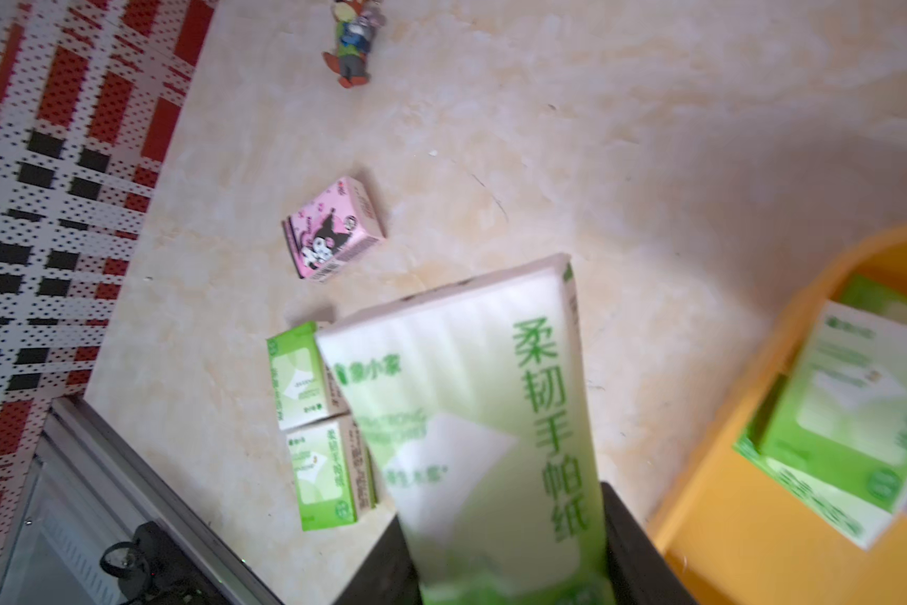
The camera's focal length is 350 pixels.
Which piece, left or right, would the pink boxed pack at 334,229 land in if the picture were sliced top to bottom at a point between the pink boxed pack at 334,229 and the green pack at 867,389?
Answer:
left
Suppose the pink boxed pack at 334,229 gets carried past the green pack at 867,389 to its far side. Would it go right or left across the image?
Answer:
right
